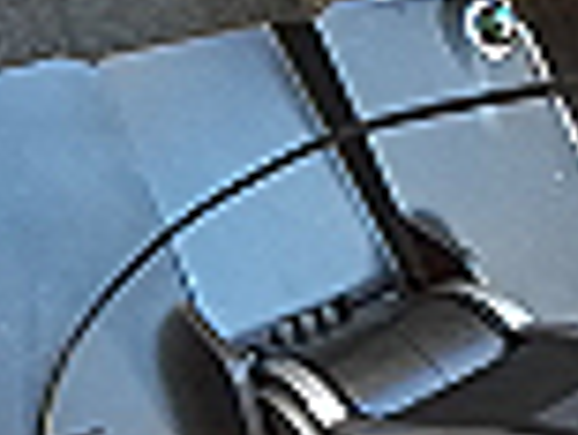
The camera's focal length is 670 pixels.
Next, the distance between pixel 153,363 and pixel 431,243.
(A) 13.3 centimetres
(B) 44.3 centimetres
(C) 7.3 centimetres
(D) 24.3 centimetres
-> D
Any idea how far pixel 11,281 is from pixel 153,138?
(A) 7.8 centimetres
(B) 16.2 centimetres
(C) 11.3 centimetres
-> B
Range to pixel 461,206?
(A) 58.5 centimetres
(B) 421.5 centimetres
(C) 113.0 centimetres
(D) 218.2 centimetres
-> A
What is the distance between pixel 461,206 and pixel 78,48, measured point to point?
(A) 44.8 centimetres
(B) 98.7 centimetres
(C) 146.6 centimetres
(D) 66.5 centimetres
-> A
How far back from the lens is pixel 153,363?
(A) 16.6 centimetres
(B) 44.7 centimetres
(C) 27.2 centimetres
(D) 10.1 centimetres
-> B
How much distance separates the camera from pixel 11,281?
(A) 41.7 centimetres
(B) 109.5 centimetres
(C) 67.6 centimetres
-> A
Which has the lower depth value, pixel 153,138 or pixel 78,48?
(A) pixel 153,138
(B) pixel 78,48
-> A
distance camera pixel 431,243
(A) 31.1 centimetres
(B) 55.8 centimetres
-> B
